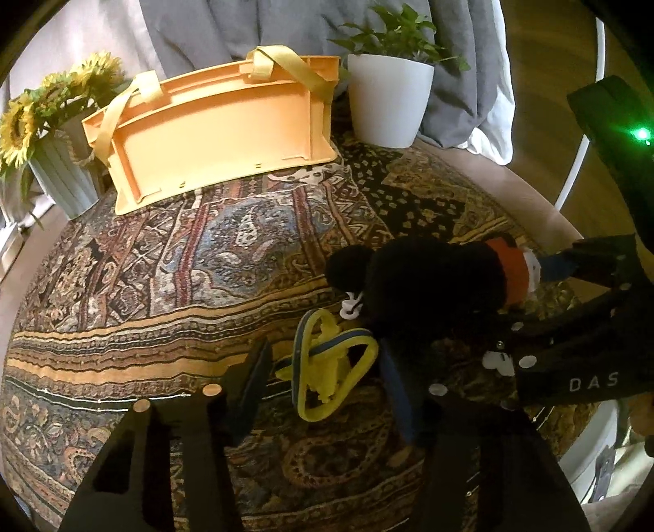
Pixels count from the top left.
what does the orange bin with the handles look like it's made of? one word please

plastic

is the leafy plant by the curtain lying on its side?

no, it's standing upright.

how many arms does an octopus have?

an octopus has eight arms.

Quick sanity check: the orange crate near (x=221, y=127) more than 0.17 metres out from the camera? Reply YES or NO.

YES

quick check: the white pot near (x=388, y=98) or the black mass near (x=429, y=278) closer to cam?

the black mass

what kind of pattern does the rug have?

it has an ornate pattern of floral and paisley shapes with decorative bands.

